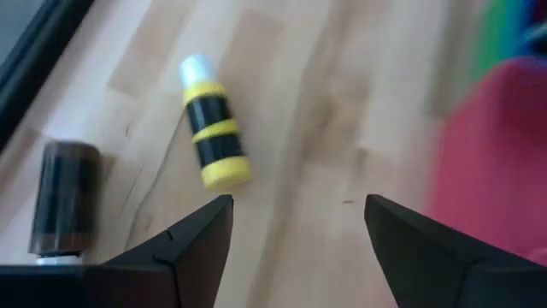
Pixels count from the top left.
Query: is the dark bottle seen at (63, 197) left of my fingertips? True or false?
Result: True.
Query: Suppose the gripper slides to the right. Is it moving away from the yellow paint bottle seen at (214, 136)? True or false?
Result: True.
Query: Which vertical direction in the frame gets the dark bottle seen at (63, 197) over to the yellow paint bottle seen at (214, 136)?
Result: Up.
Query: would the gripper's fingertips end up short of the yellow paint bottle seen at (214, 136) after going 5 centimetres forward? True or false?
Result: True.
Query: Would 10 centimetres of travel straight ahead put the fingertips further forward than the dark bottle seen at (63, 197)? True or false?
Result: True.
